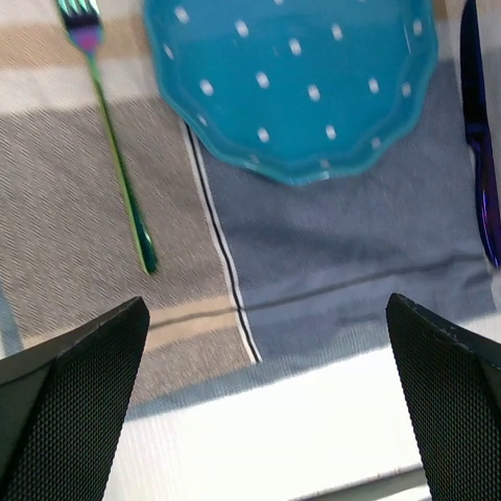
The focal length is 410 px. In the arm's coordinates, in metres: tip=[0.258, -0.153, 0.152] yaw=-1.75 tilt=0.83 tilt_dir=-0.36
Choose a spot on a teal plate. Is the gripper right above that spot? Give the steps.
Teal plate: pixel (295, 91)
Going straight down, the gripper lands at: (233, 267)
Offset right in the image ~ 0.043 m
Offset up in the image ~ 0.117 m
Image right, in the arm's axes = (cos(yaw), sin(yaw)) = (cos(-1.75), sin(-1.75)) = (-0.178, -0.984)
Image up, in the arm's axes = (-sin(yaw), cos(yaw)) = (0.984, -0.178)
Move = offset right * image right + offset up * image up = 0.043 * (-0.178, -0.984) + 0.117 * (0.984, -0.178) = (0.107, -0.063) m
New position = tip + move = (0.258, -0.153) + (0.107, -0.063) = (0.365, -0.216) m
Length of the move = sqrt(0.107**2 + (-0.063)**2) = 0.124 m
Lined up (within 0.02 m)? 0.124 >= 0.02, so no
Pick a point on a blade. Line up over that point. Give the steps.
Blade: pixel (470, 37)
Going straight down, the gripper lands at: (233, 267)
Offset right in the image ~ 0.177 m
Offset up in the image ~ 0.165 m
Image right, in the arm's axes = (cos(yaw), sin(yaw)) = (cos(-1.75), sin(-1.75)) = (-0.178, -0.984)
Image up, in the arm's axes = (-sin(yaw), cos(yaw)) = (0.984, -0.178)
Move = offset right * image right + offset up * image up = 0.177 * (-0.178, -0.984) + 0.165 * (0.984, -0.178) = (0.131, -0.204) m
New position = tip + move = (0.258, -0.153) + (0.131, -0.204) = (0.389, -0.357) m
Length of the move = sqrt(0.131**2 + (-0.204)**2) = 0.242 m
Lined up before moving (within 0.02 m)? 0.242 >= 0.02, so no
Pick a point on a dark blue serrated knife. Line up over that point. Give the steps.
Dark blue serrated knife: pixel (477, 127)
Going straight down, the gripper lands at: (233, 267)
Offset right in the image ~ 0.185 m
Offset up in the image ~ 0.100 m
Image right, in the arm's axes = (cos(yaw), sin(yaw)) = (cos(-1.75), sin(-1.75)) = (-0.178, -0.984)
Image up, in the arm's axes = (-sin(yaw), cos(yaw)) = (0.984, -0.178)
Move = offset right * image right + offset up * image up = 0.185 * (-0.178, -0.984) + 0.100 * (0.984, -0.178) = (0.065, -0.200) m
New position = tip + move = (0.258, -0.153) + (0.065, -0.200) = (0.323, -0.353) m
Length of the move = sqrt(0.065**2 + (-0.200)**2) = 0.210 m
Lined up before moving (within 0.02 m)? 0.210 >= 0.02, so no
